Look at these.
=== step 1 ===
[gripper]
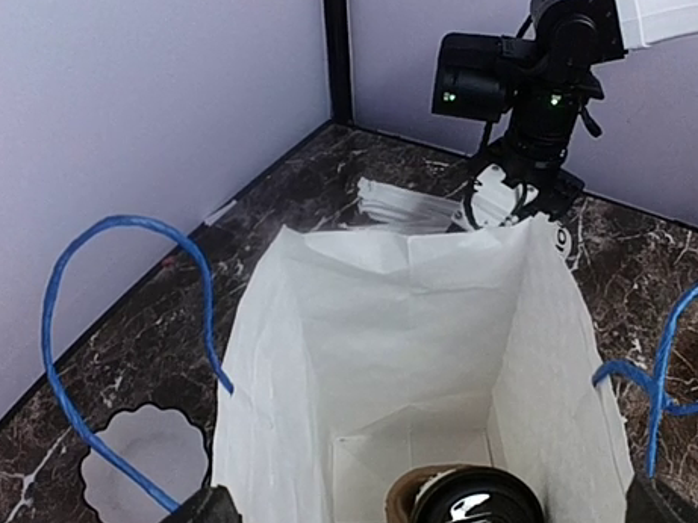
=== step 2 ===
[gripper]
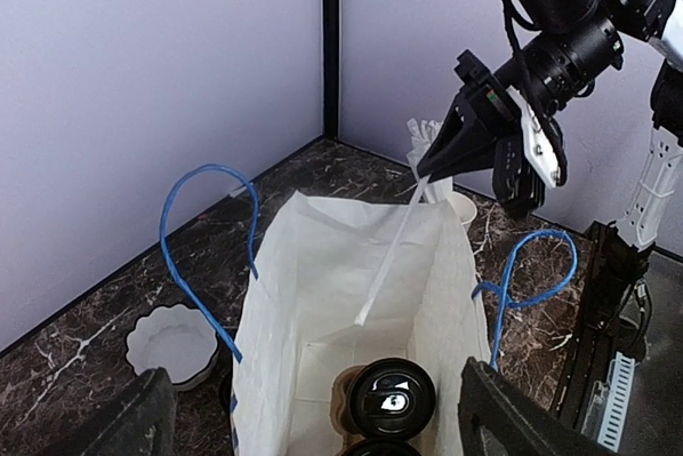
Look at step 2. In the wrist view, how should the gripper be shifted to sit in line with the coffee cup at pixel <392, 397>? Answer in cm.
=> right by 7.6 centimeters / down by 22.9 centimeters
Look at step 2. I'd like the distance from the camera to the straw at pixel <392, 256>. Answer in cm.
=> 40.2 centimeters
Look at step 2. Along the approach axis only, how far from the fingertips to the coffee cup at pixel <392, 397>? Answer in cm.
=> 15.5 centimeters
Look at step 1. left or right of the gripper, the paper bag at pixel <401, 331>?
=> left
